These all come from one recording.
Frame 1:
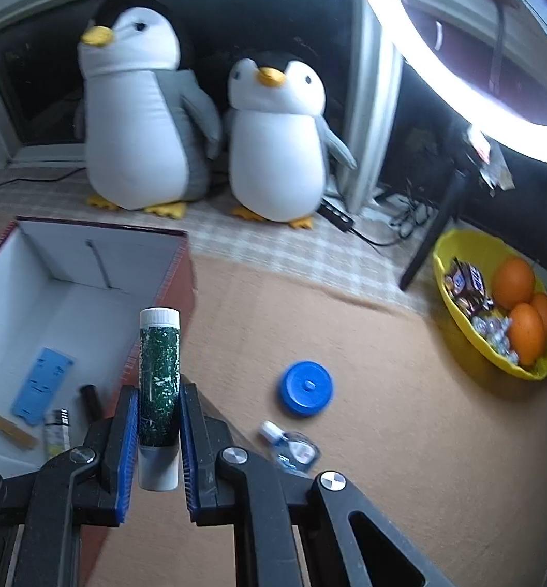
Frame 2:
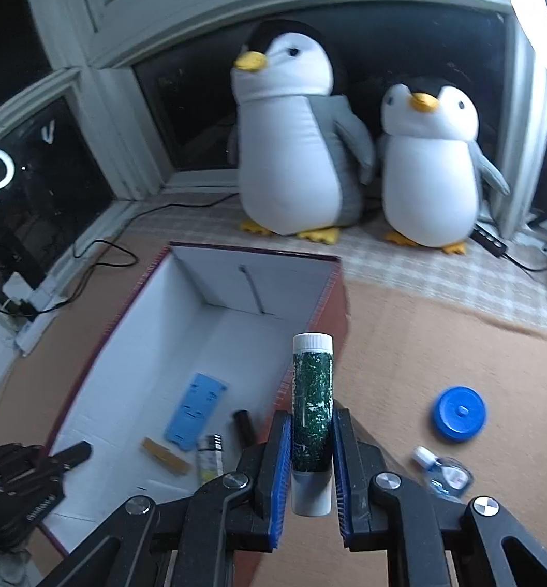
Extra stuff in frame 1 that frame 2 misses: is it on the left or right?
right
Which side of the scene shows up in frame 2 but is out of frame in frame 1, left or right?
left
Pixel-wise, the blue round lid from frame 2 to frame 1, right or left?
left
